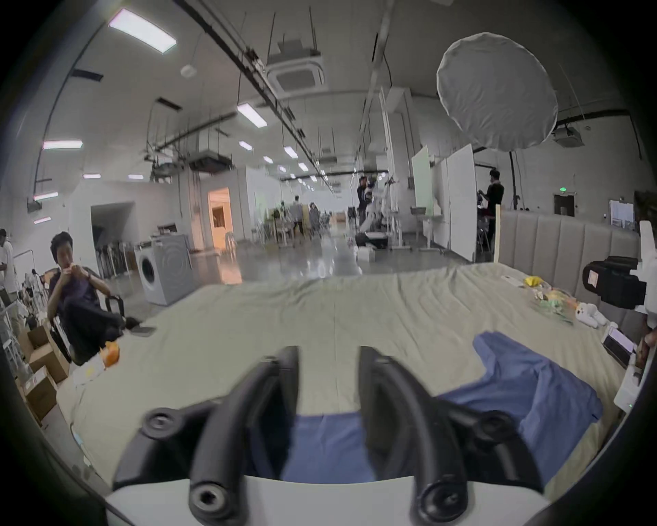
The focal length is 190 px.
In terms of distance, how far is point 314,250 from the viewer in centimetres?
469.7

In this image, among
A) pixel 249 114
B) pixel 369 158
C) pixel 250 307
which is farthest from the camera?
pixel 369 158

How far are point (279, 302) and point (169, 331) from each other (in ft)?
1.657

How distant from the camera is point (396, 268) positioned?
278.8cm

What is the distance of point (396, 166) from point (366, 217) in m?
2.648

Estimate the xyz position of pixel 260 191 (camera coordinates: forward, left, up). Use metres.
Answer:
(7.084, 2.683, 2.860)

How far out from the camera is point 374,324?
599mm

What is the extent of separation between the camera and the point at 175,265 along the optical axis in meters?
1.995

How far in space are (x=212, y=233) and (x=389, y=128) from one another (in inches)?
286.27

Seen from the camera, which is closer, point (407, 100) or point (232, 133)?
point (407, 100)

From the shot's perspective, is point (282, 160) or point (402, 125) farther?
point (282, 160)

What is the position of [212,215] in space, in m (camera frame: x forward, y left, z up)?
(6.576, 4.506, 1.850)

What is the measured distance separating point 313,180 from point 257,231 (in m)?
2.956

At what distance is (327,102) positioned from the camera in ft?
16.915

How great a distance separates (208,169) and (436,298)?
7822 mm

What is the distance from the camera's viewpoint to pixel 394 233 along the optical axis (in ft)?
14.657

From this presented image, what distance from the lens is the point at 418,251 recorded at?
3.703 meters

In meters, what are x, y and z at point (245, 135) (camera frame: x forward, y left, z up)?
(5.999, 3.194, 4.916)

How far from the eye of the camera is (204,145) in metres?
5.321

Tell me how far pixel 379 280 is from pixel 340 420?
2.502 feet

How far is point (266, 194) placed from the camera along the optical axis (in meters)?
7.320

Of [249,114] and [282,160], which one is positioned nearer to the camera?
[249,114]

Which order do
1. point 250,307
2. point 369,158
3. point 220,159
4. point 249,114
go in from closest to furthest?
1. point 250,307
2. point 249,114
3. point 220,159
4. point 369,158
